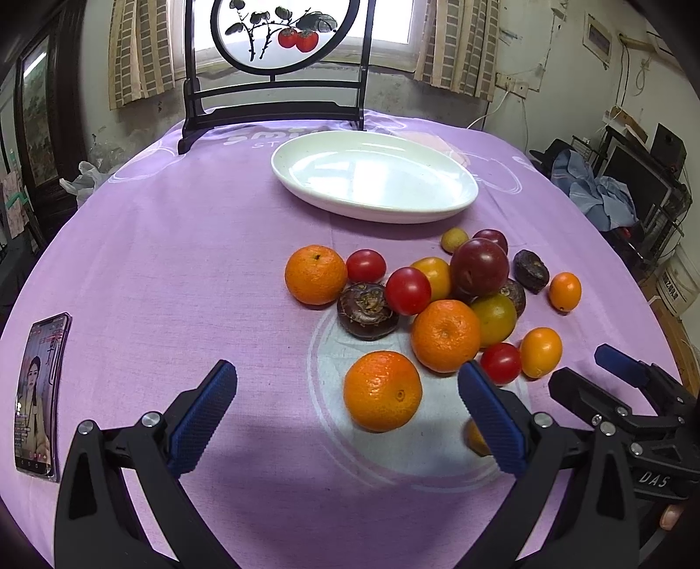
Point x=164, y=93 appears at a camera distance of 745 mm.
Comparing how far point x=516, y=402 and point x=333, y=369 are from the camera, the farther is point x=333, y=369.
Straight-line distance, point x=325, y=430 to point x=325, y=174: 291 mm.
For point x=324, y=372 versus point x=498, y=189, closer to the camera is point x=324, y=372.
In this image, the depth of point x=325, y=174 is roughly 320 mm.
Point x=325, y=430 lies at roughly 136 mm from the camera.
